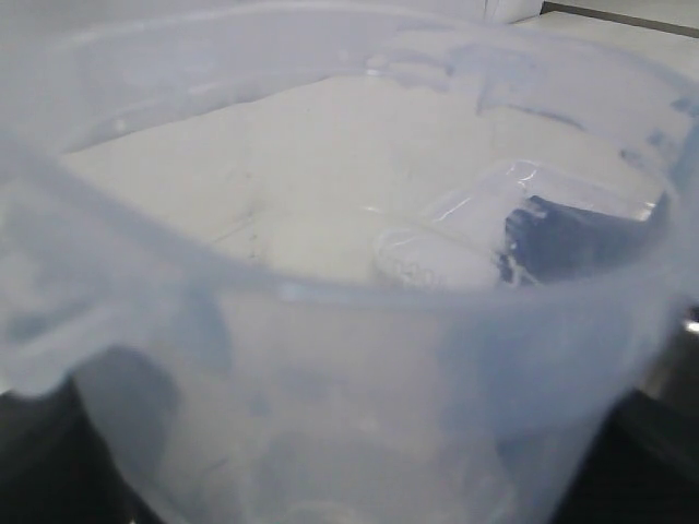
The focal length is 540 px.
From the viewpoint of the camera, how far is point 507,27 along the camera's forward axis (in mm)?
782

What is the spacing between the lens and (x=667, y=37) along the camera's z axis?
2.652 feet

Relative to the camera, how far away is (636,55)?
69.1 centimetres

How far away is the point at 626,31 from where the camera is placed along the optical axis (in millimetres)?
830

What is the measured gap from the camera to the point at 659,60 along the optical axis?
694 mm
